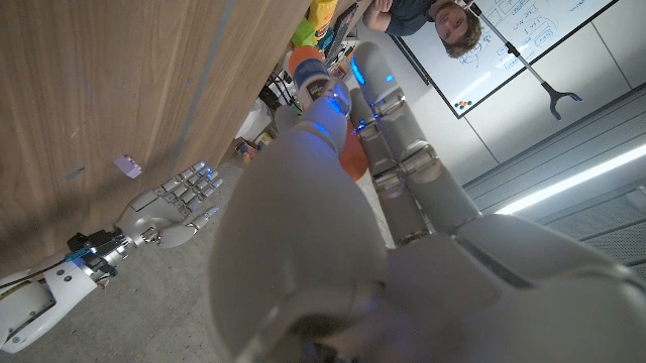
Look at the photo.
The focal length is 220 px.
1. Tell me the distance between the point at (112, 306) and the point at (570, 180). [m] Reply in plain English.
Close to 2.161 meters.
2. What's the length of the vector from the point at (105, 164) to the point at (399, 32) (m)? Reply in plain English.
About 1.603 meters, straight-line.
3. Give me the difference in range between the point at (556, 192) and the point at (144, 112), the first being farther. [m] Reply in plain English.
0.930 meters farther.
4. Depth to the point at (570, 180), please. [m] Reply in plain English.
1.277 meters from the camera.
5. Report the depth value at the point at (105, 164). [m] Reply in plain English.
Estimated at 0.401 meters.
